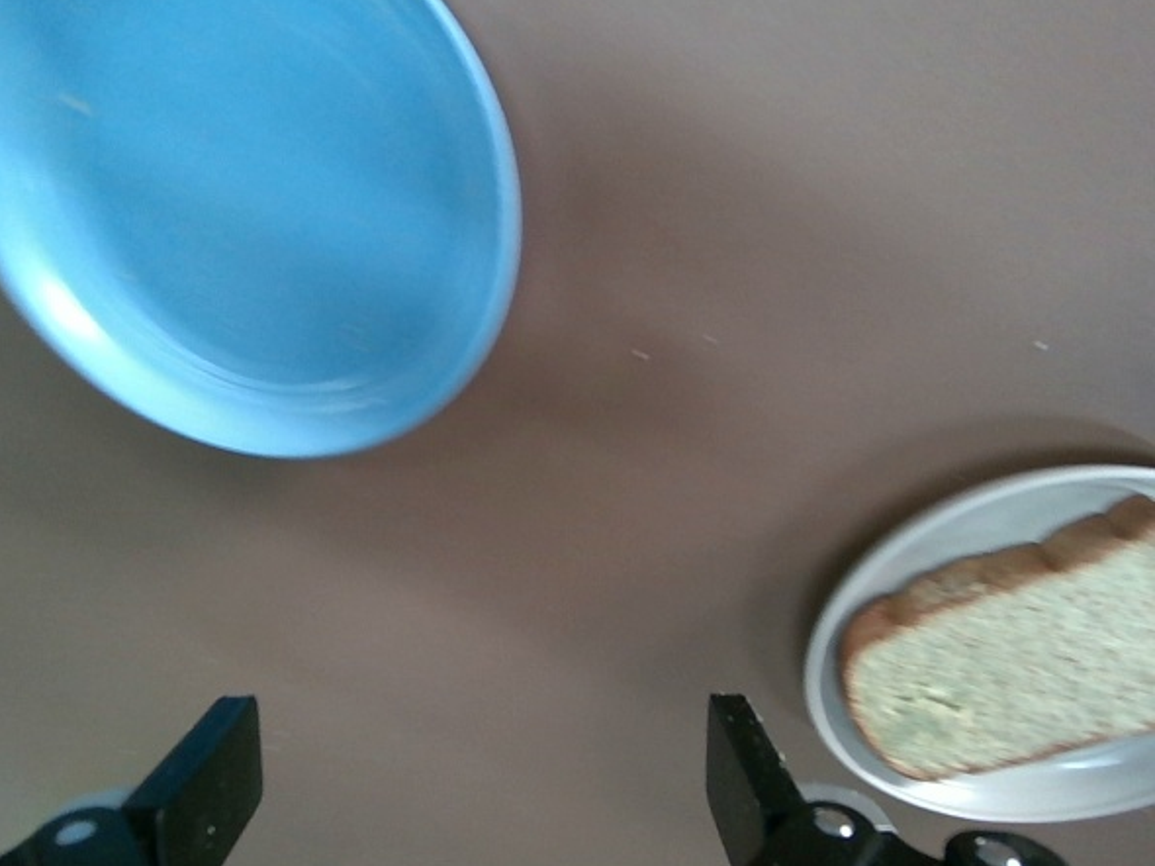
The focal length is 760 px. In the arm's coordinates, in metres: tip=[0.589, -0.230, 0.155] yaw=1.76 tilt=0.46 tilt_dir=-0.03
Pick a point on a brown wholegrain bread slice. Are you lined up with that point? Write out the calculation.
Brown wholegrain bread slice: at (1013, 659)
Going straight down, the gripper lands at: (550, 374)
Offset right in the image ≈ 0.193 m
Offset up in the image ≈ -0.105 m
Image right, in the arm's axes = (cos(yaw), sin(yaw)) = (cos(1.76), sin(1.76)) = (-0.188, 0.982)
Image up, in the arm's axes = (-sin(yaw), cos(yaw)) = (-0.982, -0.188)
Move = offset right × image right + offset up × image up = 0.193 × (-0.188, 0.982) + (-0.105) × (-0.982, -0.188) = (0.067, 0.209) m
New position = tip + move = (0.589, -0.230) + (0.067, 0.209) = (0.656, -0.021) m
Length of the move = √(0.067² + 0.209²) = 0.219 m
Lined up (within 0.02 m)? 0.219 ≥ 0.02, so no
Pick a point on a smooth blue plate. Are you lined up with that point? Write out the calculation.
Smooth blue plate: at (230, 161)
Going straight down, the gripper lands at: (550, 374)
Offset right in the image ≈ -0.116 m
Offset up in the image ≈ 0.081 m
Image right, in the arm's axes = (cos(yaw), sin(yaw)) = (cos(1.76), sin(1.76)) = (-0.188, 0.982)
Image up, in the arm's axes = (-sin(yaw), cos(yaw)) = (-0.982, -0.188)
Move = offset right × image right + offset up × image up = -0.116 × (-0.188, 0.982) + 0.081 × (-0.982, -0.188) = (-0.058, -0.129) m
New position = tip + move = (0.589, -0.230) + (-0.058, -0.129) = (0.531, -0.359) m
Length of the move = √((-0.058)² + (-0.129)²) = 0.141 m
Lined up (within 0.02 m)? 0.141 ≥ 0.02, so no
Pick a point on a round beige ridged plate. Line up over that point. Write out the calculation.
Round beige ridged plate: at (1105, 778)
Going straight down, the gripper lands at: (550, 374)
Offset right in the image ≈ 0.260 m
Offset up in the image ≈ -0.186 m
Image right, in the arm's axes = (cos(yaw), sin(yaw)) = (cos(1.76), sin(1.76)) = (-0.188, 0.982)
Image up, in the arm's axes = (-sin(yaw), cos(yaw)) = (-0.982, -0.188)
Move = offset right × image right + offset up × image up = 0.260 × (-0.188, 0.982) + (-0.186) × (-0.982, -0.188) = (0.134, 0.290) m
New position = tip + move = (0.589, -0.230) + (0.134, 0.290) = (0.723, 0.060) m
Length of the move = √(0.134² + 0.290²) = 0.319 m
Already lined up (within 0.02 m)? 0.319 ≥ 0.02, so no
